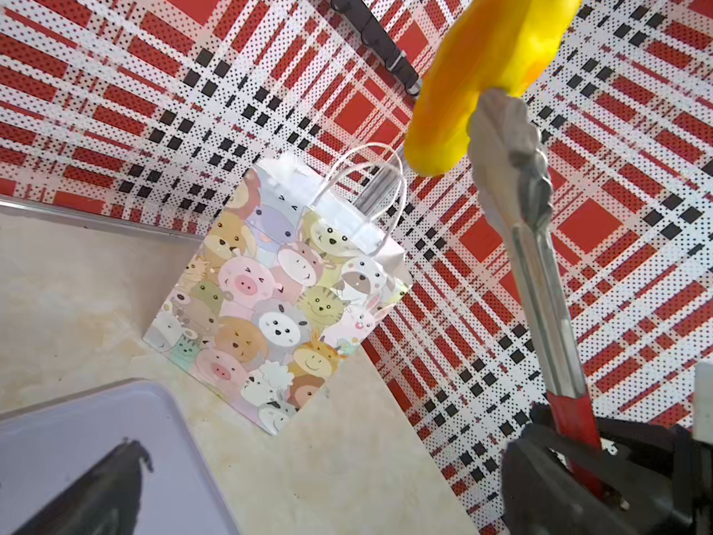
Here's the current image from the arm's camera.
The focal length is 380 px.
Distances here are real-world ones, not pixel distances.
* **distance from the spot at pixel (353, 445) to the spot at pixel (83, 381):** 0.40 m.
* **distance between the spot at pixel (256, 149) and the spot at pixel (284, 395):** 0.41 m.
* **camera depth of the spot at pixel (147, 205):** 0.62 m.
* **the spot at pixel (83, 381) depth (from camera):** 0.37 m.
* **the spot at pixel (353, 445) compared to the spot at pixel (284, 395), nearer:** The spot at pixel (284, 395).
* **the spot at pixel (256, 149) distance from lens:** 0.67 m.
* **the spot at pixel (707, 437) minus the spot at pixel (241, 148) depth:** -0.44 m.
